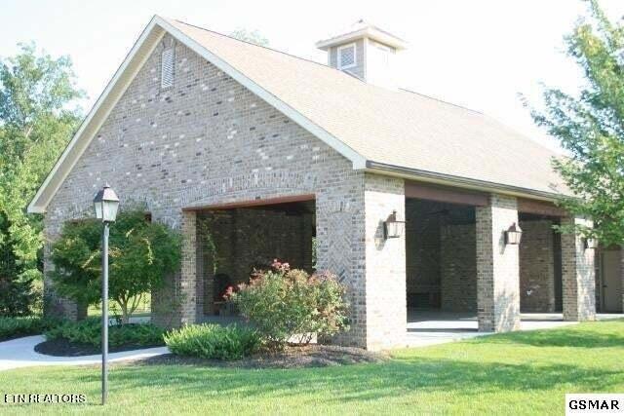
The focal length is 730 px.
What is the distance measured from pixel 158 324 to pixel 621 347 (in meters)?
9.98

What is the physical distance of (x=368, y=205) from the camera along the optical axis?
1320cm

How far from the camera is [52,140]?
140ft

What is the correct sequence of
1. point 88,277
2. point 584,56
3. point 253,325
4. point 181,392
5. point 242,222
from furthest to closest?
point 242,222 → point 88,277 → point 253,325 → point 584,56 → point 181,392

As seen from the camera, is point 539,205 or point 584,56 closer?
point 584,56

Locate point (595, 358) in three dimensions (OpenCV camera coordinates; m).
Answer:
(4.62, 2.45, 11.96)

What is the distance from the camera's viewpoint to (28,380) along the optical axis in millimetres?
10781

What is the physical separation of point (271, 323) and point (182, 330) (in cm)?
186

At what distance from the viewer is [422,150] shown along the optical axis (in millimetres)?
15617

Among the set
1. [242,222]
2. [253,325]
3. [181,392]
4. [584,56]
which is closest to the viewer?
[181,392]

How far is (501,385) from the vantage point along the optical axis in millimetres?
9469

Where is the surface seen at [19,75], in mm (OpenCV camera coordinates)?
(-17121, -7748, 42875)

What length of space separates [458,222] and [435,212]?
0.89m

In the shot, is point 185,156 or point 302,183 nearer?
point 302,183

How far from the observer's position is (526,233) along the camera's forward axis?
24.1 metres

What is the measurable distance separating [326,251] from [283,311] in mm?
1710

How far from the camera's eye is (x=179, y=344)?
12.9 m

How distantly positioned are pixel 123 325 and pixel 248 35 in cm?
3308

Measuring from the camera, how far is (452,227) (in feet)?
83.5

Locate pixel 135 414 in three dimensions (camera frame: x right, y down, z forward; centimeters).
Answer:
(-198, 231, 821)

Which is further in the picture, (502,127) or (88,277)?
(502,127)

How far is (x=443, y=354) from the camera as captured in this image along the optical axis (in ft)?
41.0

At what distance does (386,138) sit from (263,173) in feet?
8.65
